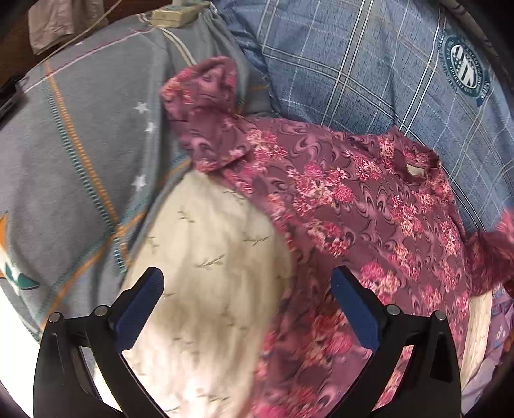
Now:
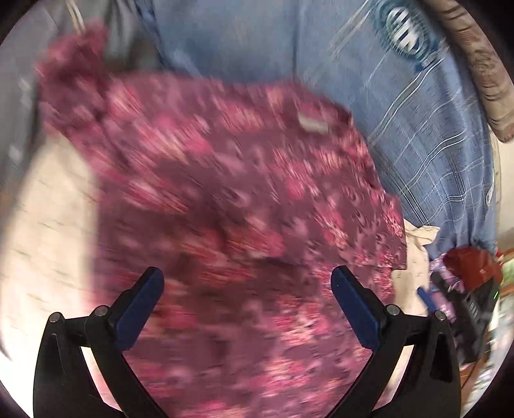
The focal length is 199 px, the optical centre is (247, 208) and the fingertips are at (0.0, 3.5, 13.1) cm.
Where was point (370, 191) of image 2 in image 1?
[453, 224]
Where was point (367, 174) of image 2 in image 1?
[450, 209]
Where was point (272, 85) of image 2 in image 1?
[384, 138]
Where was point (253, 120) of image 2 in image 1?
[375, 170]
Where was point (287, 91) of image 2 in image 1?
[394, 142]
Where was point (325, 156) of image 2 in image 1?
[422, 196]
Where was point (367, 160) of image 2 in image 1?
[450, 197]
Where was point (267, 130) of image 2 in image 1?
[385, 178]
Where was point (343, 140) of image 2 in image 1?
[434, 181]
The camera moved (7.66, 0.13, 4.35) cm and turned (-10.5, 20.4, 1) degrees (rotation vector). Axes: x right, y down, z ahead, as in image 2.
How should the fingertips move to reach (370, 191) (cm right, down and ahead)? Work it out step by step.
Match in image 1: (453, 224)
Lens distortion: too large to triangulate
Depth by eye: about 27.1 cm
Right of the camera: about 19.6 cm
Down from the camera: about -2.8 cm
Offset = (right, down, depth) - fingertips = (19.6, -2.8, 27.1) - (0.0, 3.5, 13.1) = (19.6, -6.3, 14.0) cm
If I closed now, would that point be between the fingertips? no
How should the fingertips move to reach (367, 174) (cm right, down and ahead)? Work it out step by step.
Match in image 1: (450, 209)
Lens distortion: too large to triangulate
Depth by eye: about 27.6 cm
Right of the camera: about 19.5 cm
Down from the camera: about -5.6 cm
Offset = (right, down, depth) - fingertips = (19.5, -5.6, 27.6) - (0.0, 3.5, 13.1) = (19.5, -9.1, 14.5) cm
If I closed now, would that point be between the fingertips? no
